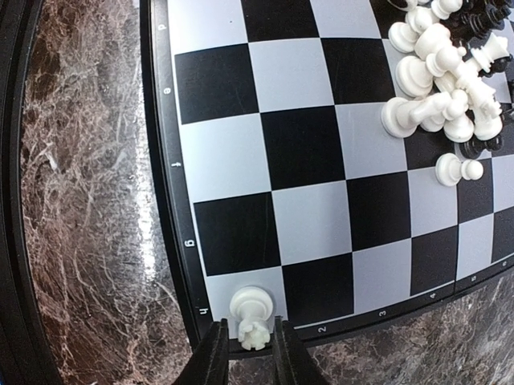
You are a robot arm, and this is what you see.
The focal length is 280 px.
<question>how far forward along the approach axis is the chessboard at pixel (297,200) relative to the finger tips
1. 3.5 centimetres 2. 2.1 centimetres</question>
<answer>1.</answer>
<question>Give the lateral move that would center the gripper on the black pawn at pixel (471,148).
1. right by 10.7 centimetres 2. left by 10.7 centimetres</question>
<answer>1.</answer>
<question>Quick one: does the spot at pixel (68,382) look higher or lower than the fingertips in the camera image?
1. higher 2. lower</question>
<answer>2.</answer>
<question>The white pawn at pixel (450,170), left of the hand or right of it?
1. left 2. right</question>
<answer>2.</answer>
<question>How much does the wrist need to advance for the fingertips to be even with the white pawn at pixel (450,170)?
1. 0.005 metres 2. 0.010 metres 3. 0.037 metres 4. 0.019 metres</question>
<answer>3.</answer>
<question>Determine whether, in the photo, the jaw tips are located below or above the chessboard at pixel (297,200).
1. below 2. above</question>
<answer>1.</answer>
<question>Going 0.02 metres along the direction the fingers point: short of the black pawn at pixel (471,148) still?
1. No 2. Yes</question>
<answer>2.</answer>
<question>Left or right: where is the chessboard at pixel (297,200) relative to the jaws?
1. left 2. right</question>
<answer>2.</answer>
